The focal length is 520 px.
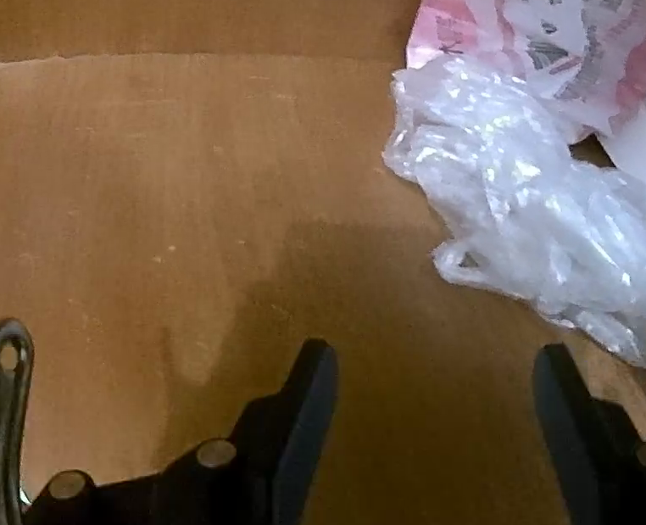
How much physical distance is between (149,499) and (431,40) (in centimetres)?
22.8

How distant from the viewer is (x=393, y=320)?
0.619ft

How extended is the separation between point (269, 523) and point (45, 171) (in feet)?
0.590

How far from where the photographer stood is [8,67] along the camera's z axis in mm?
226

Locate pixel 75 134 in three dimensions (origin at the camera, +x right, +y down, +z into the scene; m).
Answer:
(-0.117, -0.054, 0.210)

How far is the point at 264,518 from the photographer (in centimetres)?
7.8

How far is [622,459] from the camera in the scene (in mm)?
72

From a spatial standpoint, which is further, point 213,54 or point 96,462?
point 213,54

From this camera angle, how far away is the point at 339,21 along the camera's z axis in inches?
10.44

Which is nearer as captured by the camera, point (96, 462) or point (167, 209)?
point (96, 462)

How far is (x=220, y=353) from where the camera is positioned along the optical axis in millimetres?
169

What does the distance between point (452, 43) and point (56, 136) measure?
0.637 ft

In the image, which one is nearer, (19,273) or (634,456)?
(634,456)

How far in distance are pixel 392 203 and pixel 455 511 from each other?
13.0 cm

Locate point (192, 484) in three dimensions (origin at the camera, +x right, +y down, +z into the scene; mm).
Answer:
(-24, 38, 80)

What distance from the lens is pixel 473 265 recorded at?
196 mm

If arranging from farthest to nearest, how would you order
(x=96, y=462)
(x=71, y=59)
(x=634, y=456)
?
(x=71, y=59) > (x=96, y=462) > (x=634, y=456)

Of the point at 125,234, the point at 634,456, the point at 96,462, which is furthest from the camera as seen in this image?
the point at 125,234

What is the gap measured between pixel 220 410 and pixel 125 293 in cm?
5.4

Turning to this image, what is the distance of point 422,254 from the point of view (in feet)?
0.682

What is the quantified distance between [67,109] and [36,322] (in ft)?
0.365

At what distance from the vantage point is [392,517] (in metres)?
0.148

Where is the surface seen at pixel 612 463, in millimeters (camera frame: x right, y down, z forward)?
(47, 36, 72)
